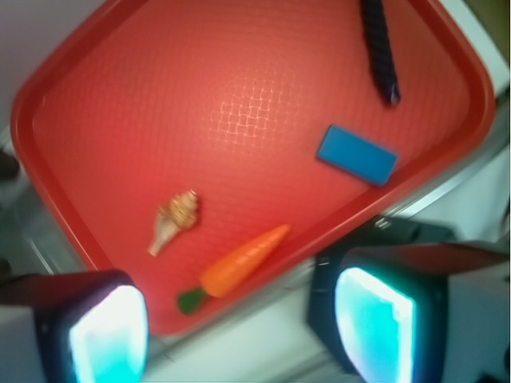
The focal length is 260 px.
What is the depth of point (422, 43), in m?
0.214
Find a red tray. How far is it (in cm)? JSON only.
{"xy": [240, 96], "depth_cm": 23.8}
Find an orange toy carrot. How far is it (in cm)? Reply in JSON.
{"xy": [240, 264], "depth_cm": 22.6}
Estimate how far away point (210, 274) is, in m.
0.232
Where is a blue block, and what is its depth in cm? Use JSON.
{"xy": [357, 155], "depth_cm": 22.3}
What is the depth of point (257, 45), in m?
0.233
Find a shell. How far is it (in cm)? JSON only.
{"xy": [175, 221], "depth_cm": 23.1}
